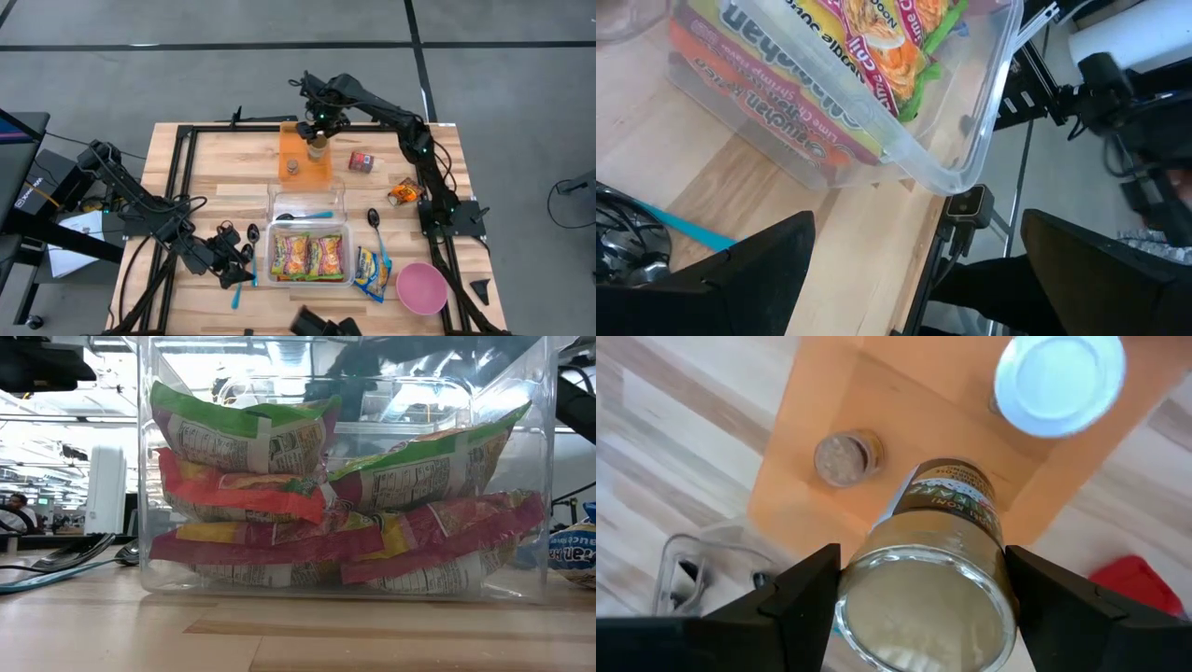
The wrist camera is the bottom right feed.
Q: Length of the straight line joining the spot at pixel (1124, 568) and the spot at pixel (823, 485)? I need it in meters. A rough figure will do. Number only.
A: 0.25
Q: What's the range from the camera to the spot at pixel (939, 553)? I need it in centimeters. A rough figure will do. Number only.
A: 8
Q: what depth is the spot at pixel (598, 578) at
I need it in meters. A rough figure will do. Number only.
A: 0.48
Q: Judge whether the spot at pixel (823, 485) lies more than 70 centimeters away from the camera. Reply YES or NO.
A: NO
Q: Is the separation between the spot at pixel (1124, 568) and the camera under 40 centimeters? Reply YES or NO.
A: YES
